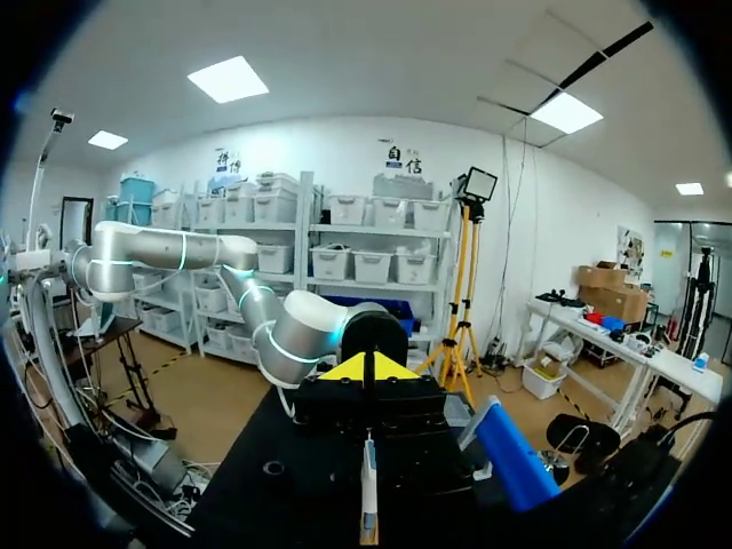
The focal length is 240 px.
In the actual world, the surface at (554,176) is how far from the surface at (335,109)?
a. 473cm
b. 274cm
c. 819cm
b.

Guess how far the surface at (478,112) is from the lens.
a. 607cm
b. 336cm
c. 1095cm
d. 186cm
d.

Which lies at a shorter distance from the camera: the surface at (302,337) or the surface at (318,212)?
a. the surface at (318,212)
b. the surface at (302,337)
b.

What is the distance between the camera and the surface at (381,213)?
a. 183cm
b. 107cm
a.

